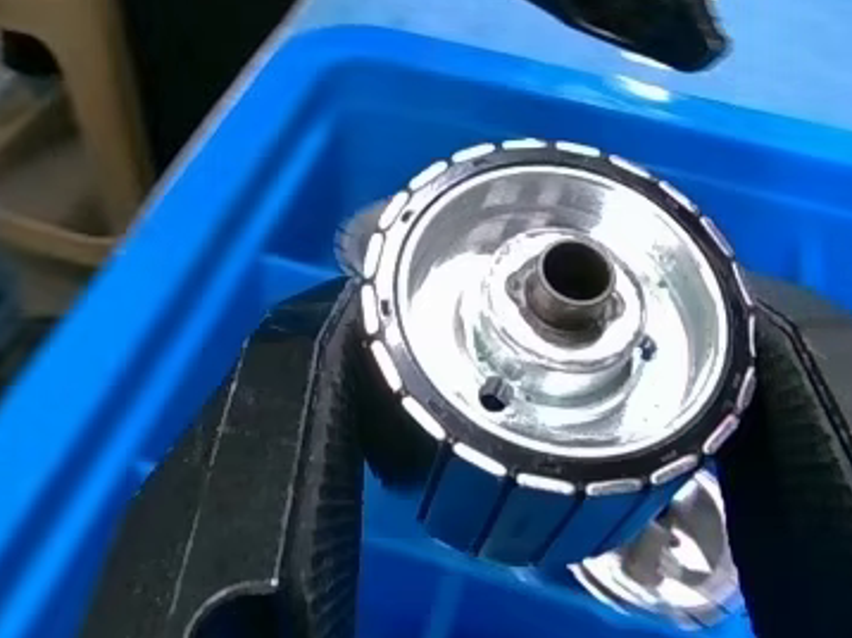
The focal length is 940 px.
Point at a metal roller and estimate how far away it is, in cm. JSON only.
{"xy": [560, 313], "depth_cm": 8.0}
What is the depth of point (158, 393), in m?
0.143
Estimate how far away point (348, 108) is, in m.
0.200
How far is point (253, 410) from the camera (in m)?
0.072
